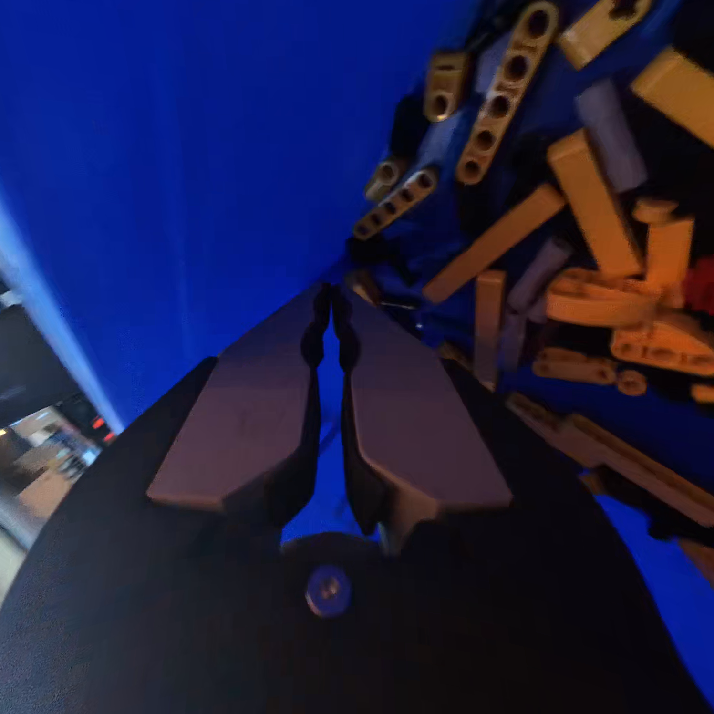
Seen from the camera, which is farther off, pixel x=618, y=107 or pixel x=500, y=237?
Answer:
pixel x=500, y=237
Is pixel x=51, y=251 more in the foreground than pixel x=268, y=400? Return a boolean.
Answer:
true
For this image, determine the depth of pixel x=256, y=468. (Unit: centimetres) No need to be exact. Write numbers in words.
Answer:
seven centimetres
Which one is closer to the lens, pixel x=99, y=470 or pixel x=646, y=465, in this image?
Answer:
pixel x=99, y=470
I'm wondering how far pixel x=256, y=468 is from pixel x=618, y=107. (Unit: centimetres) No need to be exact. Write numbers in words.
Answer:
ten centimetres
